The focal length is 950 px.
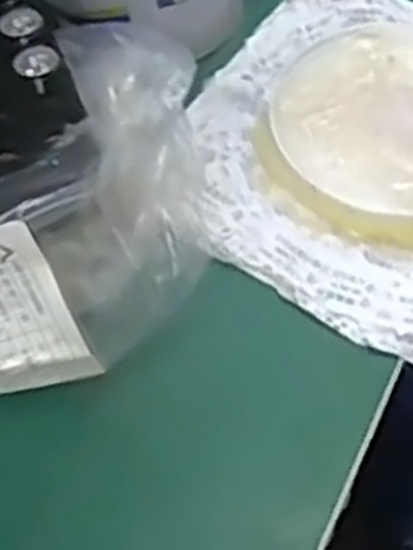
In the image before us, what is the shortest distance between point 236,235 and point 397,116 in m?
0.10

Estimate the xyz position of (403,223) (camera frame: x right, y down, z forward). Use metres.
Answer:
(0.090, -0.023, 0.426)

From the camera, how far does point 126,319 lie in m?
0.38

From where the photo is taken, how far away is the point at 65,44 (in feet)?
1.43

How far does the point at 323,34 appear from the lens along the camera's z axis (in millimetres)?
495

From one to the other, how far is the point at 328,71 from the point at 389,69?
0.03 meters

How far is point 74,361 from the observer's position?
37.3cm

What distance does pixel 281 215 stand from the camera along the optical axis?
0.43 m

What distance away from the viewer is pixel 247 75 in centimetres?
48.1

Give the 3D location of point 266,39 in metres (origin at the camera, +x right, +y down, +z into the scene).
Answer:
(0.032, -0.126, 0.495)

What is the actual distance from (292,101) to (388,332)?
0.12 metres

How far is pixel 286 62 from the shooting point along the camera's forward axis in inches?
19.03

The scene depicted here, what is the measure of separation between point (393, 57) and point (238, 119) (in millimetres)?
87

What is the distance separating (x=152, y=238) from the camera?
0.38m

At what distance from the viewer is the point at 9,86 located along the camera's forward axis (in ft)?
1.25

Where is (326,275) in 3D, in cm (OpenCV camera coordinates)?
(5.3, 0.0, 41.8)

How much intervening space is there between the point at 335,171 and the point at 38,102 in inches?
5.41

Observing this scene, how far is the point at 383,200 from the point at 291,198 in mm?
45
